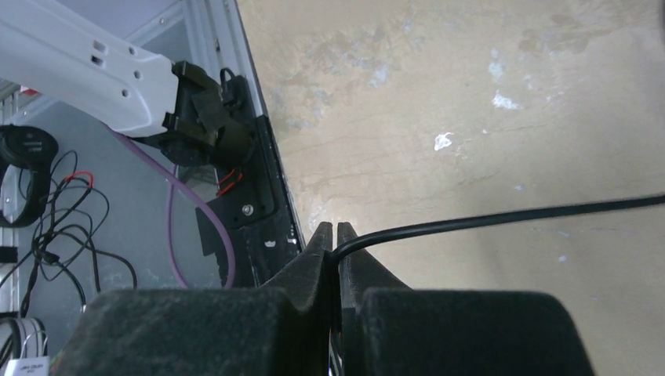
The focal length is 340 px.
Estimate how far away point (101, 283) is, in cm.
48.5
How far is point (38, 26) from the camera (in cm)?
20.7
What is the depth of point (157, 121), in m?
0.28
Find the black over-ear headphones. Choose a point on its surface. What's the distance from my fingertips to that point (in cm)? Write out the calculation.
Where the fingertips would meet: at (335, 228), depth ≈ 15.0 cm
Black over-ear headphones: at (28, 146), depth ≈ 53.9 cm
Forward = object depth - fingertip depth = 53.9 - 15.0 = 38.9 cm
Right of the fingertips ≈ -49.6 cm
Down from the fingertips ≈ -9.0 cm
Distance = √(forward² + right² + down²) = √(38.9² + (-49.6)² + (-9.0)²) = 63.7 cm
